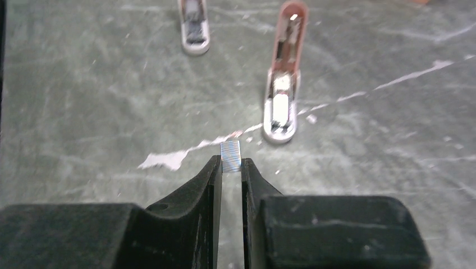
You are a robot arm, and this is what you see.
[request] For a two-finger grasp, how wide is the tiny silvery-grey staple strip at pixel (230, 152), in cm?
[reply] Around 1.2 cm.
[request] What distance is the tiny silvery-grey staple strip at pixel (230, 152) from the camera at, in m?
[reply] Around 0.153 m.
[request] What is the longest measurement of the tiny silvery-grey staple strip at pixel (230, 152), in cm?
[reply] Around 1.9 cm.
